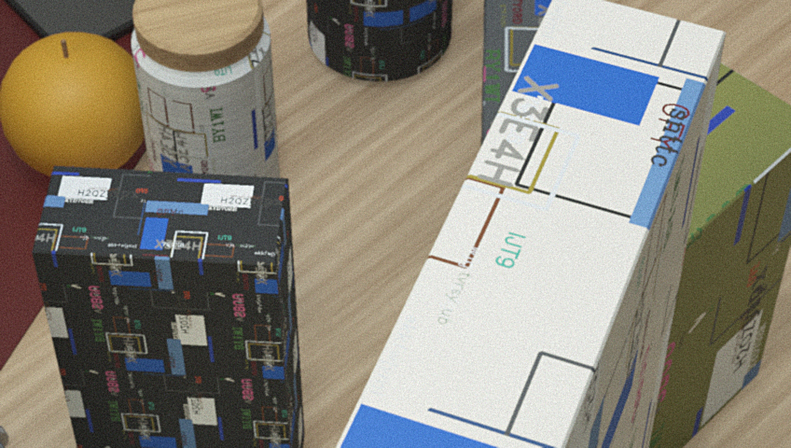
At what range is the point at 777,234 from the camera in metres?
0.76

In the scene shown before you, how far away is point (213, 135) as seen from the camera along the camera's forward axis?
857 millimetres

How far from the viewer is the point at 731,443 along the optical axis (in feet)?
2.72

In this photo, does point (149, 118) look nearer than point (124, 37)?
Yes

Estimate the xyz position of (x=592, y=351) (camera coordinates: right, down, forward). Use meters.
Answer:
(0.051, 0.033, 0.482)

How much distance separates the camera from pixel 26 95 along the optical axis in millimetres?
883

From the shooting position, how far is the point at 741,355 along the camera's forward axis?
81.6cm

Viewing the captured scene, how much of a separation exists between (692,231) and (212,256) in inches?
6.96

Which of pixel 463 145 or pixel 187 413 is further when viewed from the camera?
pixel 463 145

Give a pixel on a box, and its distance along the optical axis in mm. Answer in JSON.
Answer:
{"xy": [173, 308], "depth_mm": 697}

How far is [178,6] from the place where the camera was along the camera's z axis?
0.84 metres

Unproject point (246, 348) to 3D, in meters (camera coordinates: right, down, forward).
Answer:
(-0.057, 0.048, 0.713)

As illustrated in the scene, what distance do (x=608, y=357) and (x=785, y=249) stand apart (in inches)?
11.79

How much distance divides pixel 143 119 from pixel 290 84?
0.12 meters

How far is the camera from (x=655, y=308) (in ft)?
1.94

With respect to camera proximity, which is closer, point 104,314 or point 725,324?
point 104,314

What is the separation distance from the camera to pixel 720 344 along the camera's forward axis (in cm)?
78.5

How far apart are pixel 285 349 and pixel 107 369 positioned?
70 mm
